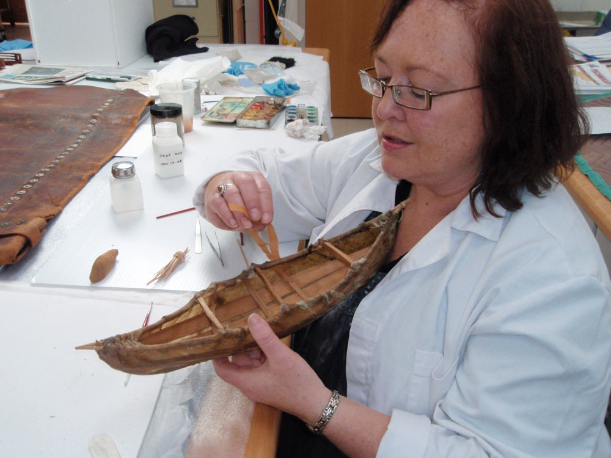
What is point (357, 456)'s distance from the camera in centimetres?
95

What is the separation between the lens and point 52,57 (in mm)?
3113

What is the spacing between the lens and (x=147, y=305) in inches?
47.4

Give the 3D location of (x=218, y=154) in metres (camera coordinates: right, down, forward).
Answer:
(-0.38, -0.33, 2.07)

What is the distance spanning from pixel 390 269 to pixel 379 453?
456mm

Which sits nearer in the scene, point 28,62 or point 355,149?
point 355,149

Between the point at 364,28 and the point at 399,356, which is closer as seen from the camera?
the point at 399,356

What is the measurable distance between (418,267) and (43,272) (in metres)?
1.00

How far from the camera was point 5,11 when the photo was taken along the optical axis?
8266 millimetres

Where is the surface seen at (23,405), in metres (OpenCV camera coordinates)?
(-0.55, 0.34, 0.92)

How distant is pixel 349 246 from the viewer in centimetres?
128

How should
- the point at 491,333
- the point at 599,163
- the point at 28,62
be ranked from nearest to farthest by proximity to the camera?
1. the point at 491,333
2. the point at 599,163
3. the point at 28,62

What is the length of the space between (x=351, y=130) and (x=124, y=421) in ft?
16.5

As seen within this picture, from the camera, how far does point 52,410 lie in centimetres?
91

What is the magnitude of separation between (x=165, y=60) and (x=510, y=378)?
3312 mm

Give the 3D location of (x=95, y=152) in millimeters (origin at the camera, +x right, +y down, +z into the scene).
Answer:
(-891, -323, 2018)

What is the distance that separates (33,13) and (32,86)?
1.74ft

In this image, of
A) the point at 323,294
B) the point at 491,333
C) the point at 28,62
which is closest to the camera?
the point at 491,333

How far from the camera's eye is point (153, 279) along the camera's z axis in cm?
130

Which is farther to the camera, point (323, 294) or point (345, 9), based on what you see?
point (345, 9)

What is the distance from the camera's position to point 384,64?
3.43 feet

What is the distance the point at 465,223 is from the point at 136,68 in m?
2.85

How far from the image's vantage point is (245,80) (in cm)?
301
